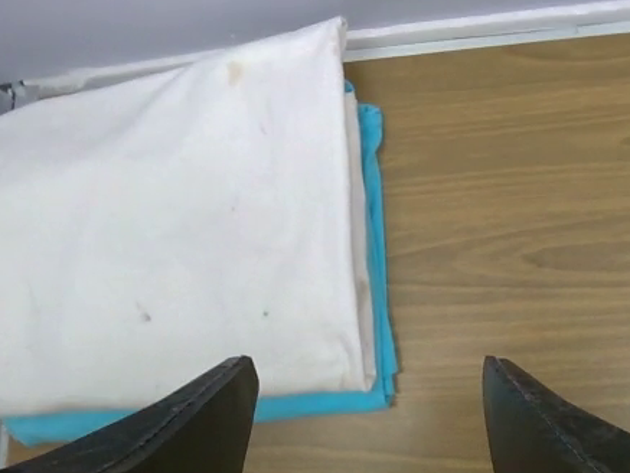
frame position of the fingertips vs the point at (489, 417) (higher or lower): higher
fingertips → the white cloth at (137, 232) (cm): 24.2
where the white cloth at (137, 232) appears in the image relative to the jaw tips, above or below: above
